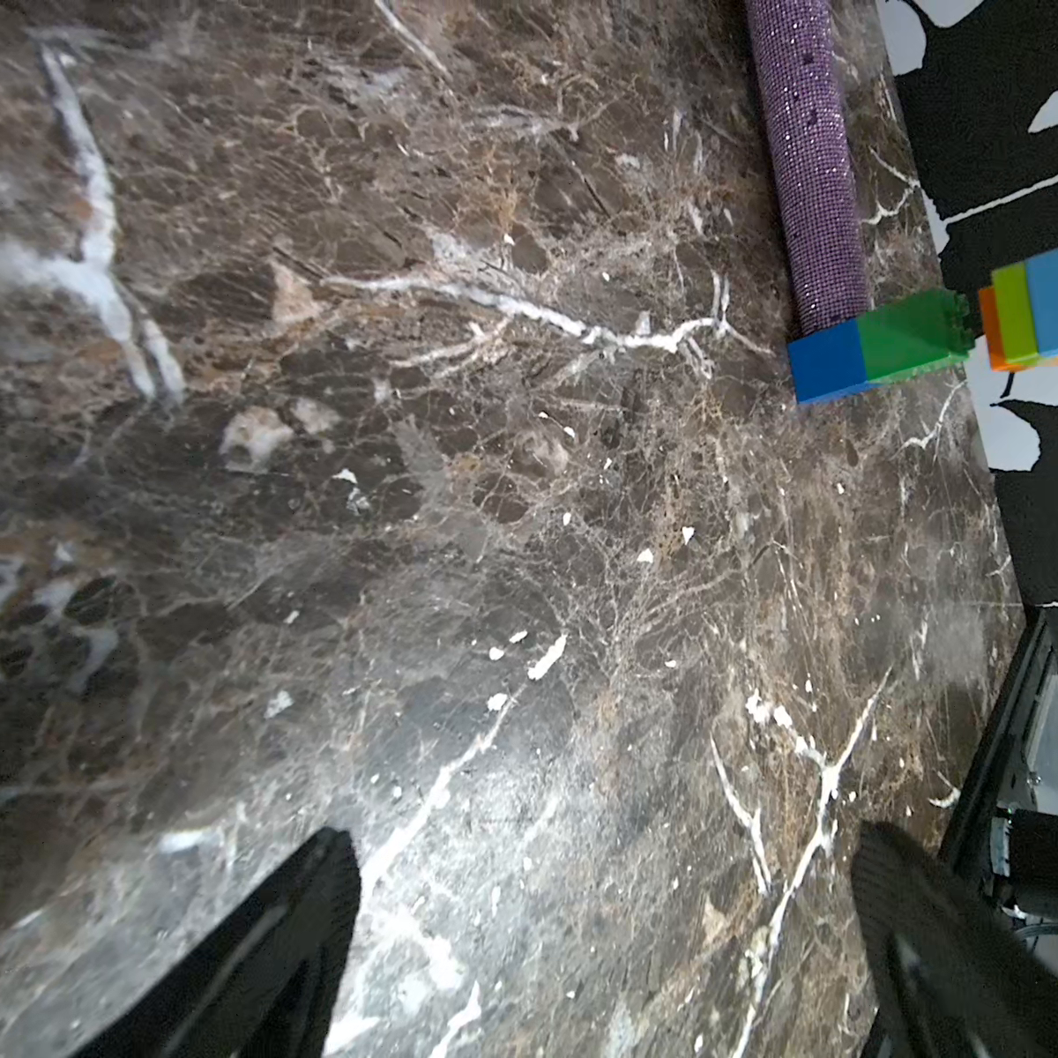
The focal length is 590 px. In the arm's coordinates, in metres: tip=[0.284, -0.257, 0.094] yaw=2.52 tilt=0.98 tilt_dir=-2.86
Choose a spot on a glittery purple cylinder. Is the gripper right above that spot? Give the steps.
Glittery purple cylinder: pixel (808, 167)
Where the gripper would land: (386, 782)
Offset right in the picture ≈ 0.194 m
Offset up in the picture ≈ 0.272 m
Picture right, in the arm's axes = (cos(yaw), sin(yaw)) = (cos(2.52), sin(2.52)) = (-0.813, 0.582)
Picture up, in the arm's axes = (-sin(yaw), cos(yaw)) = (-0.582, -0.813)
Move = offset right × picture right + offset up × picture up = 0.194 × (-0.813, 0.582) + 0.272 × (-0.582, -0.813) = (-0.316, -0.108) m
New position = tip + move = (0.284, -0.257) + (-0.316, -0.108) = (-0.032, -0.365) m
Distance to move = √((-0.316)² + (-0.108)²) = 0.334 m
Lined up (within 0.02 m)? 0.334 ≥ 0.02, so no
